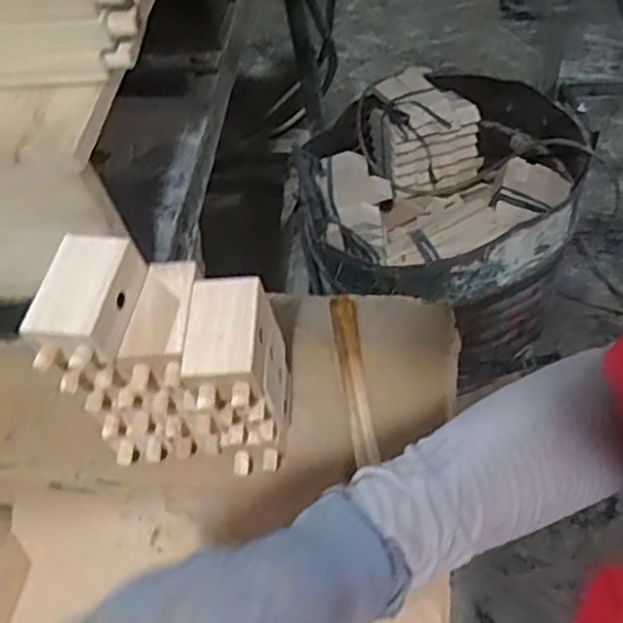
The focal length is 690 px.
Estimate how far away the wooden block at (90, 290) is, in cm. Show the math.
Endpoints: (107, 237), (64, 350)
True span ~ 8.5 cm
Span in the image = sqrt((107 - 64)**2 + (350 - 237)**2) = 121 px
Distance from the camera = focal length * true span / span in the image = 690 * 8.5 / 121 = 48.5 cm
